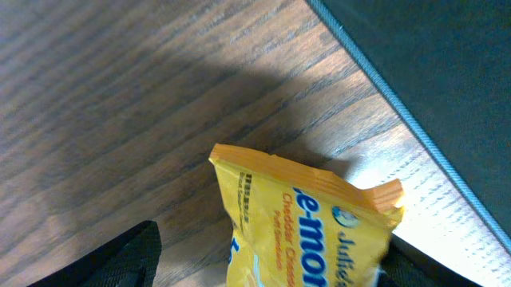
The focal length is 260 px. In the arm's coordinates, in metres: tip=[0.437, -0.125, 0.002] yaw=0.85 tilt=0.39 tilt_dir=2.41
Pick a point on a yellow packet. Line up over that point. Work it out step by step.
Yellow packet: pixel (314, 224)
Spot straight below the gripper: (254, 235)
Offset right in the image ≈ 0.017 m
Offset up in the image ≈ 0.015 m
Image right, in the arm's axes = (cos(yaw), sin(yaw)) = (cos(0.85), sin(0.85)) = (0.660, 0.751)
Image up, in the arm's axes = (-sin(yaw), cos(yaw)) = (-0.751, 0.660)
Move = offset right × image right + offset up × image up = 0.017 × (0.660, 0.751) + 0.015 × (-0.751, 0.660) = (0.000, 0.023) m
Goal = tip + move = (0.437, -0.125) + (0.000, 0.023) = (0.437, -0.102) m
Distance to move = √(0.000² + 0.023²) = 0.023 m
Lined up before the move (within 0.02 m)? 0.023 ≥ 0.02, so no
